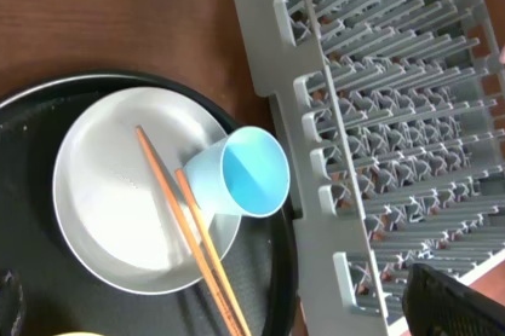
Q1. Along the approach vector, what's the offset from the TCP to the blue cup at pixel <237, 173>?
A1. 253 millimetres

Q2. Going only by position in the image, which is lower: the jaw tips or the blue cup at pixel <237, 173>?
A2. The jaw tips

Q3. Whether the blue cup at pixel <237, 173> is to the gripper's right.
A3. Yep

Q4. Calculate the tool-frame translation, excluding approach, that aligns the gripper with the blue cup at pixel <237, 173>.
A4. 20 millimetres right, 113 millimetres down

